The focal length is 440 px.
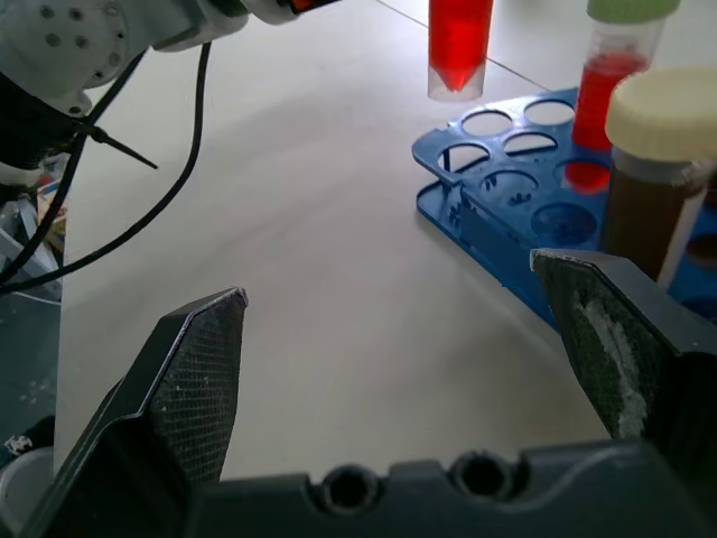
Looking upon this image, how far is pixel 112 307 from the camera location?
0.26m

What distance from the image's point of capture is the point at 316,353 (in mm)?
222

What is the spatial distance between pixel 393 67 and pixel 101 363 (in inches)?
14.18

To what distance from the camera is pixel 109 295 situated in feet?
0.87

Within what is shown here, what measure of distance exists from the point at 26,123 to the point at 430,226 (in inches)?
8.93

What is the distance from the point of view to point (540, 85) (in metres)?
0.37

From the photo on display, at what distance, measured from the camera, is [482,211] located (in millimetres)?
218

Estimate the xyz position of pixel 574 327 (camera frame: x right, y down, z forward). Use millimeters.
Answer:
(44, 11, 86)

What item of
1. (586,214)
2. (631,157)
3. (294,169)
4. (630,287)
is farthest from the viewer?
(294,169)

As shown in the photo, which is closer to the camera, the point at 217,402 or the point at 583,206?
the point at 217,402

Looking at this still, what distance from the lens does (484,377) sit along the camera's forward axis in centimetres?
20.3

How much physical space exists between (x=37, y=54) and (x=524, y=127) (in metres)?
0.25

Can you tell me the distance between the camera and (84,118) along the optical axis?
0.796ft

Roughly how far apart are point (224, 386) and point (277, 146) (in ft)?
0.96

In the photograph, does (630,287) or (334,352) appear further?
(334,352)

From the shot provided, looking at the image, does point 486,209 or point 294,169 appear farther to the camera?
point 294,169

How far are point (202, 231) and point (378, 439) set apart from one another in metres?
0.18

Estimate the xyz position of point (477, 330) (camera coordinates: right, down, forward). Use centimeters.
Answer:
(6.2, 3.0, 22.0)

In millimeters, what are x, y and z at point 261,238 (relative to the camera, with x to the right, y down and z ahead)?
(-60, -20, 283)

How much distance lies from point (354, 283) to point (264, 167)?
5.35 inches

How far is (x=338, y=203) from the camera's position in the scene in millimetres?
298

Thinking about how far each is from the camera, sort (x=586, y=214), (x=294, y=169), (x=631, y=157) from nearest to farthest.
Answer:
(x=631, y=157) < (x=586, y=214) < (x=294, y=169)

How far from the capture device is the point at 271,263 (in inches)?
10.51
